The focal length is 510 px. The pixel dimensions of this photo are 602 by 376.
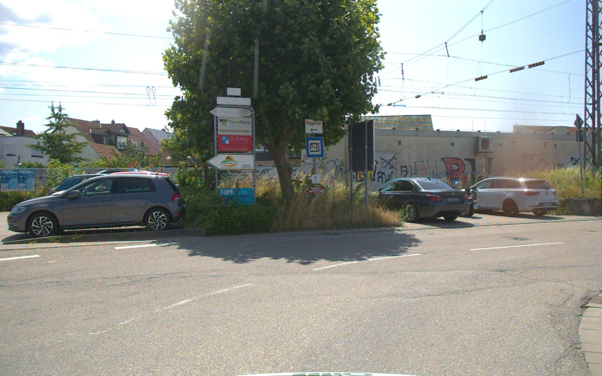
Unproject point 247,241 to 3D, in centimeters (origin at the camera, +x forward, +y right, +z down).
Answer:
(1199, -139, 128)

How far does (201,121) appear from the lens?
15.1 metres

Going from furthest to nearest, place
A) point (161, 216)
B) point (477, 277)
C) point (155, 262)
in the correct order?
point (161, 216) > point (155, 262) > point (477, 277)

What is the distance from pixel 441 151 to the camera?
2487cm

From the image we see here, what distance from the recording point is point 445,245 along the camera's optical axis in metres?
11.5

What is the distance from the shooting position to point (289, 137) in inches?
657

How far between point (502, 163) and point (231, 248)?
63.7ft

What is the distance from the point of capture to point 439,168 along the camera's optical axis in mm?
24831

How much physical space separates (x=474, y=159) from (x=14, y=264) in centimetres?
2158

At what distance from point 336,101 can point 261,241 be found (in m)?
4.71

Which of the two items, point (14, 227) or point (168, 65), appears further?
point (168, 65)

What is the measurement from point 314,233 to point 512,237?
16.6 ft

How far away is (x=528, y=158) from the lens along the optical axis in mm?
26792

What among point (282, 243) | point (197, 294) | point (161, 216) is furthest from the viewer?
point (161, 216)

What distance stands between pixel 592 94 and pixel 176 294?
824 inches

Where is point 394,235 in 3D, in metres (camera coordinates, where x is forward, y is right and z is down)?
(13.38, 2.34, 1.27)

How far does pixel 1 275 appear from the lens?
325 inches

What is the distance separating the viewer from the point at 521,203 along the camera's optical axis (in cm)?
1867

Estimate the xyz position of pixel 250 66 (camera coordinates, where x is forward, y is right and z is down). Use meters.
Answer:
(15.07, -1.65, -3.35)

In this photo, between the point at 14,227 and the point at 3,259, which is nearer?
the point at 3,259

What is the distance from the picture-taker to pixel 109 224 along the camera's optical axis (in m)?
12.4

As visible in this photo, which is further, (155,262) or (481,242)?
(481,242)

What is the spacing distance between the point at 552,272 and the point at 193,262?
6321mm
